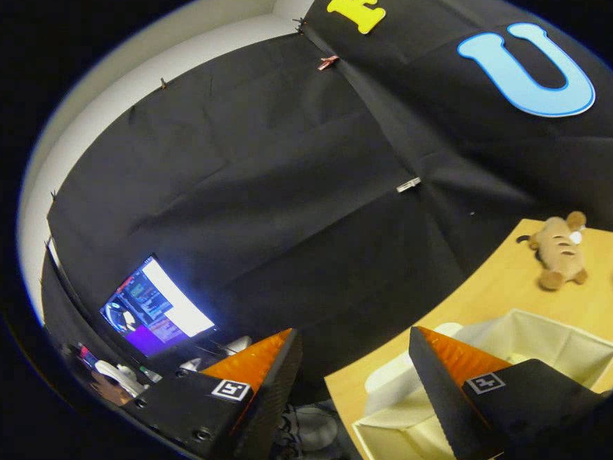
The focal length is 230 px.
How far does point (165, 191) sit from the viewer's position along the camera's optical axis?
76.1 cm

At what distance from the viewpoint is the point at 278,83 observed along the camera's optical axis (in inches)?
30.46

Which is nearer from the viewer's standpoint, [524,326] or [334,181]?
[524,326]

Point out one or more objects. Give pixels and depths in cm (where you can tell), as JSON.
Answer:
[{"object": "lit monitor", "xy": [157, 310]}, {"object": "counter", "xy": [501, 286], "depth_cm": 34.8}, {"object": "black cloth wall", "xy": [292, 188], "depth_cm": 78.3}, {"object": "box", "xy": [570, 341]}, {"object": "plush toy", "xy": [561, 251]}]

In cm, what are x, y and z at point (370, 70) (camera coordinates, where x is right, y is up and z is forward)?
(20.6, 73.8, 67.4)

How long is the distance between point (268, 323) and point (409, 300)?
56.0 cm

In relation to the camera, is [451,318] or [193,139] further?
[193,139]

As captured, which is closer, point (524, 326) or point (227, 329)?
point (524, 326)

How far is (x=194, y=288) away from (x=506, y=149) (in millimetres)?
1173

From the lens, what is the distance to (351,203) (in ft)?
2.590

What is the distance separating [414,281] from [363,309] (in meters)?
0.237

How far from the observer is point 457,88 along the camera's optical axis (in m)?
0.428

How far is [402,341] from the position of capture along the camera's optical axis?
410mm

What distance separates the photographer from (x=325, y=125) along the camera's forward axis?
0.783 meters

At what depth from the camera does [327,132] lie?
783 millimetres

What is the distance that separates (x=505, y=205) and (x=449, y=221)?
23.7 cm

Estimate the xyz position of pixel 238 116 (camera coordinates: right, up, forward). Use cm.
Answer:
(-29.1, 50.3, 77.2)

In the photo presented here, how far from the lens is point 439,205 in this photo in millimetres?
752
